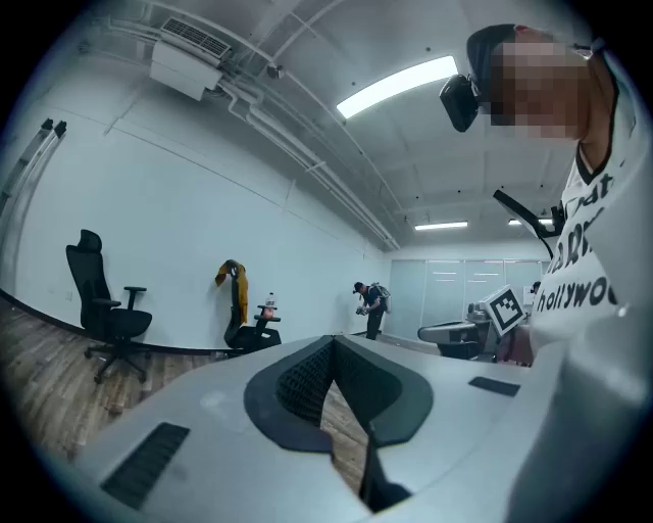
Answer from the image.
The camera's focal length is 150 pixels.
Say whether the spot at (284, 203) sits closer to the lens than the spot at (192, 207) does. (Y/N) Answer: N
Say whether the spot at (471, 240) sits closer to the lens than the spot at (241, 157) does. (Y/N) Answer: N
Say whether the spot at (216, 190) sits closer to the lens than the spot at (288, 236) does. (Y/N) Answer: Y
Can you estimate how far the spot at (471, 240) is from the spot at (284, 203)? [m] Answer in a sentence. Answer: Taking depth into account, the spot at (284, 203) and the spot at (471, 240) are 4.96 m apart.
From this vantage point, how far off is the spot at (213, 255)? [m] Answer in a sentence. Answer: From the viewpoint of this photo, the spot at (213, 255) is 1.54 m away.
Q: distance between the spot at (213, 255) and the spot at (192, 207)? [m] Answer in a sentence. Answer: The actual distance between the spot at (213, 255) and the spot at (192, 207) is close to 0.60 m.
